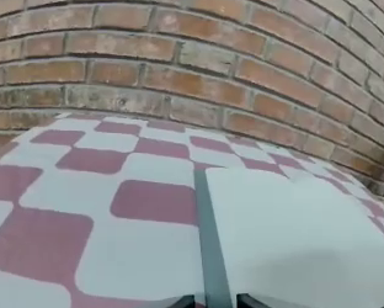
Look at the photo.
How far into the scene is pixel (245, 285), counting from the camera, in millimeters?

Roughly 102 millimeters.

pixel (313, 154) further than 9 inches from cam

Yes.

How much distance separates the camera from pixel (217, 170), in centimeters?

Roughly 25.9 centimeters.

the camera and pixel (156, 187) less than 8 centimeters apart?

No.

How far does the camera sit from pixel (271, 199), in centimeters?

Roughly 21.8 centimeters.

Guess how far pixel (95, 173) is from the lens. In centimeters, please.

Roughly 20.6 centimeters.

